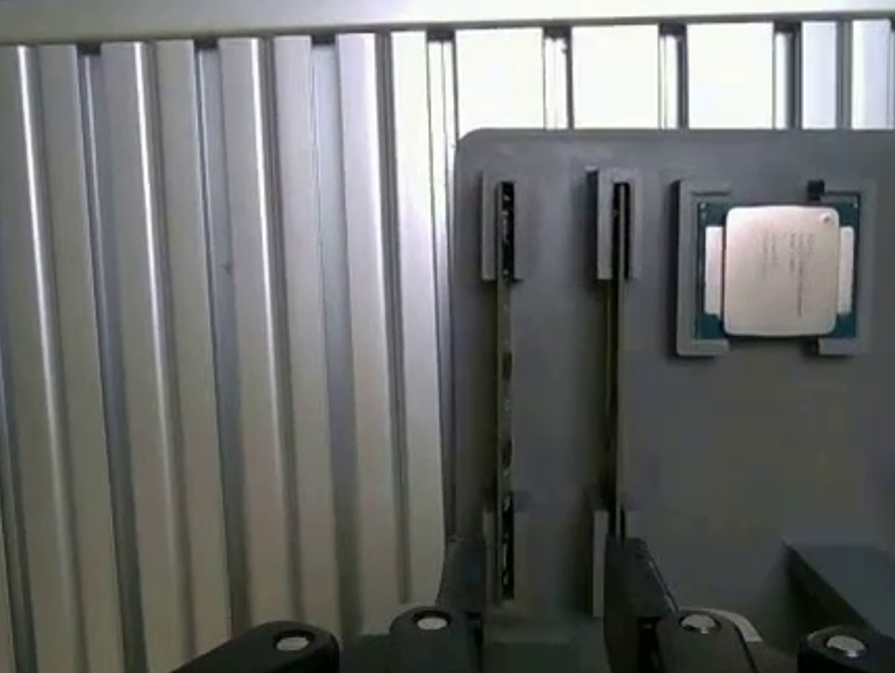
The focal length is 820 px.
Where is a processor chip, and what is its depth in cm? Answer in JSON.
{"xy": [783, 248], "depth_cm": 26.4}
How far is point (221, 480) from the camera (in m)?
0.292
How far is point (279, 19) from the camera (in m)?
0.279
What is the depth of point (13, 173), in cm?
28.3
